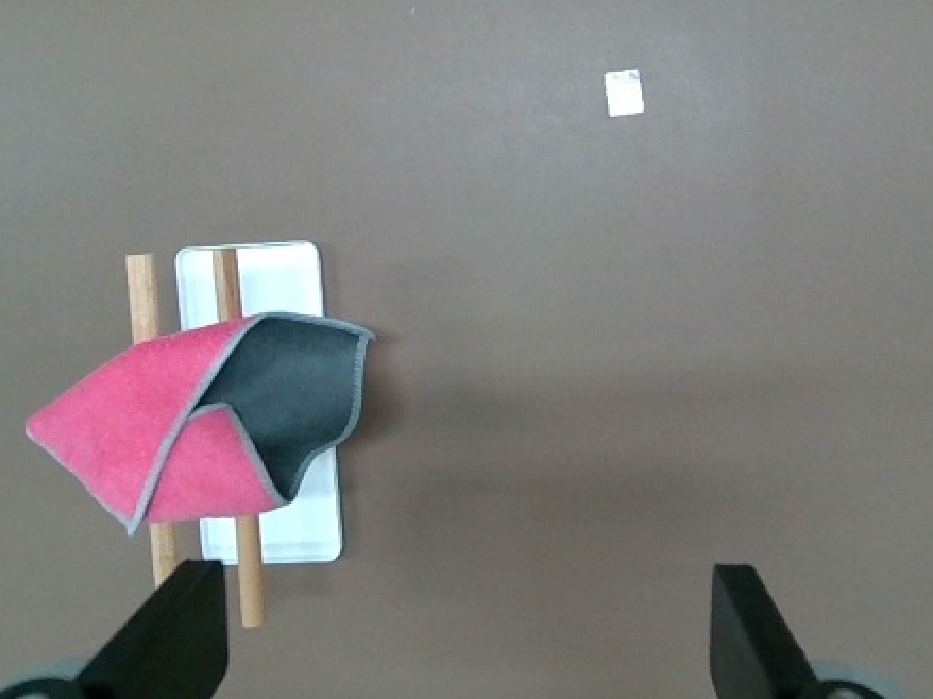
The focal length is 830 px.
1. Quick sanity check: is the cloth at (200, 419) closer than 30 inches to the end effector tips? If it isn't there, say 'N/A'.
yes
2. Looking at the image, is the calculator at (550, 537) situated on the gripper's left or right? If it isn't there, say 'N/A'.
N/A
